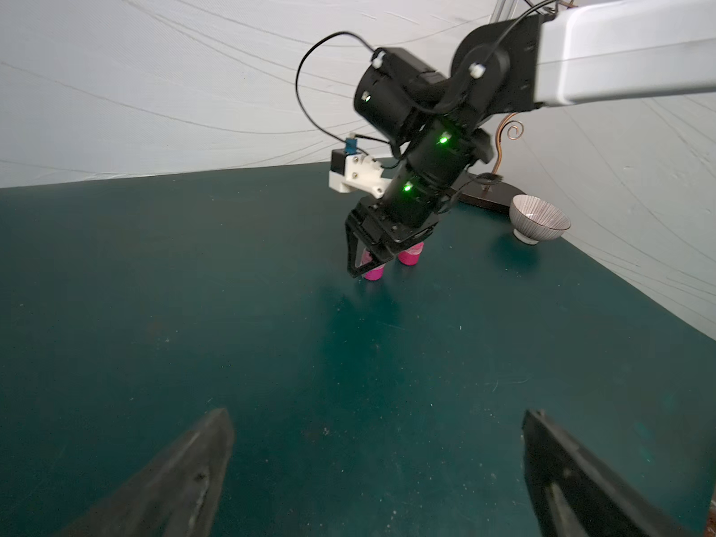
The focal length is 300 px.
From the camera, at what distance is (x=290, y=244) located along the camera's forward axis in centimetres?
44.1

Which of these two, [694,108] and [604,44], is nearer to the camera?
[604,44]

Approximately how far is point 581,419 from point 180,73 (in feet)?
2.18

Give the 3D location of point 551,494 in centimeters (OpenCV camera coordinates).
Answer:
(5.3, 5.8, 8.0)

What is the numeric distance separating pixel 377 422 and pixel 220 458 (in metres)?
0.21

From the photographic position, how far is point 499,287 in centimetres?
45.5

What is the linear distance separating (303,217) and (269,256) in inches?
4.03

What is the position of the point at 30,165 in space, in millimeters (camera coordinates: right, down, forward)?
(-427, -127, 422)

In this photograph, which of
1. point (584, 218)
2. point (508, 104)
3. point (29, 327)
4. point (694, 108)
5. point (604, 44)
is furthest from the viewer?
point (584, 218)

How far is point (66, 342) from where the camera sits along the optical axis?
0.956 ft

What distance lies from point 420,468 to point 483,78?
11.77 inches

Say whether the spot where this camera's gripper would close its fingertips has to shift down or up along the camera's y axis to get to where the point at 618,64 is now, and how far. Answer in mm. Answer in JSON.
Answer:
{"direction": "up", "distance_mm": 162}

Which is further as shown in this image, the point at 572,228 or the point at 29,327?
the point at 572,228

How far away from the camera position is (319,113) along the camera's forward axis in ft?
1.92

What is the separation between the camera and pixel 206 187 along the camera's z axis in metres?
0.50

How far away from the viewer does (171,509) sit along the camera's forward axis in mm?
80

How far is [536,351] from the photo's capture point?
0.38 m

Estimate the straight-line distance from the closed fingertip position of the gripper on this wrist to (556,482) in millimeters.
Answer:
50

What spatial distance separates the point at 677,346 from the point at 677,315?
143 millimetres

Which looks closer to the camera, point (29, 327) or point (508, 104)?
point (508, 104)

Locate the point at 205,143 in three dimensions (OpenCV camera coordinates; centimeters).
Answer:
(-25.1, -19.5, 51.4)

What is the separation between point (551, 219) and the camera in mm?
564

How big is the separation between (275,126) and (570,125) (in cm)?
59.5

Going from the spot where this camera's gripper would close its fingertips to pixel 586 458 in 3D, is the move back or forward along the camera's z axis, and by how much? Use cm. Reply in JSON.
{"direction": "back", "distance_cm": 2.6}

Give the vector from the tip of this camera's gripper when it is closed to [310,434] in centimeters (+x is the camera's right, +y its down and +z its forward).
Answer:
(-4.7, 8.7, 17.3)

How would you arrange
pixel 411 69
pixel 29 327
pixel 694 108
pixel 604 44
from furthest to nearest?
1. pixel 694 108
2. pixel 29 327
3. pixel 411 69
4. pixel 604 44

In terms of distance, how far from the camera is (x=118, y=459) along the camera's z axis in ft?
0.78
